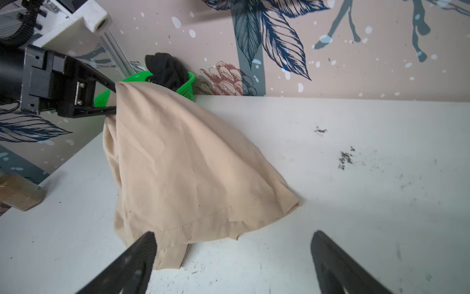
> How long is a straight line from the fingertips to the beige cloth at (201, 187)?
16.1 centimetres.
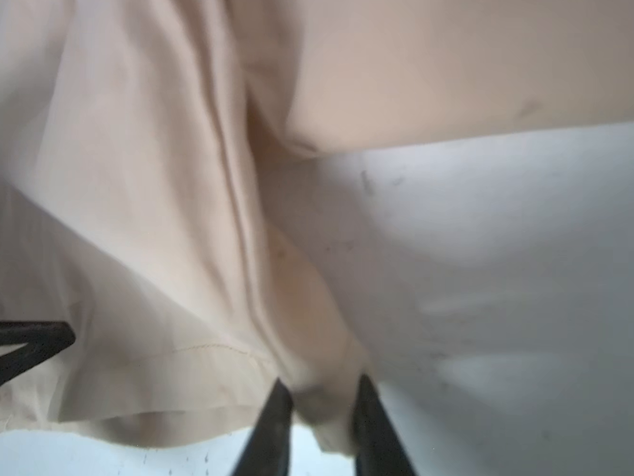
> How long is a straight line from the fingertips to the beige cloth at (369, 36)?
9.1 centimetres.
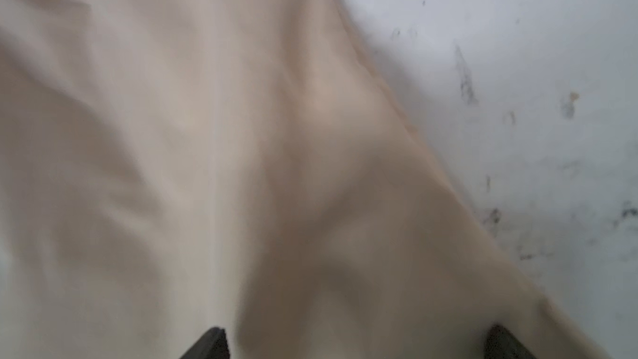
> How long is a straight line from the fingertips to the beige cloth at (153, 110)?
11.6 centimetres.
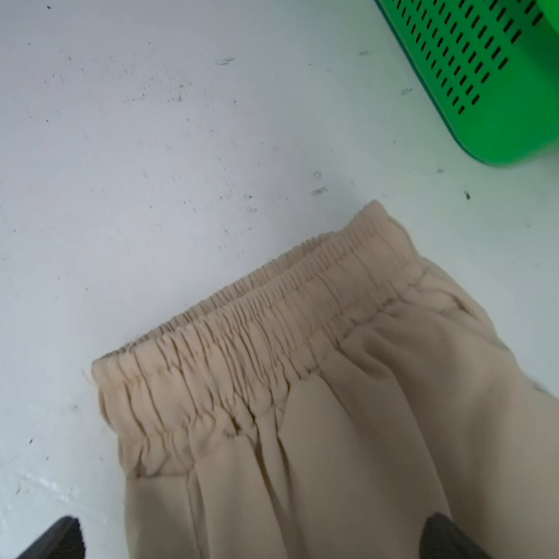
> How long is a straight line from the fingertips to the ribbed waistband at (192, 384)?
5.9 centimetres.
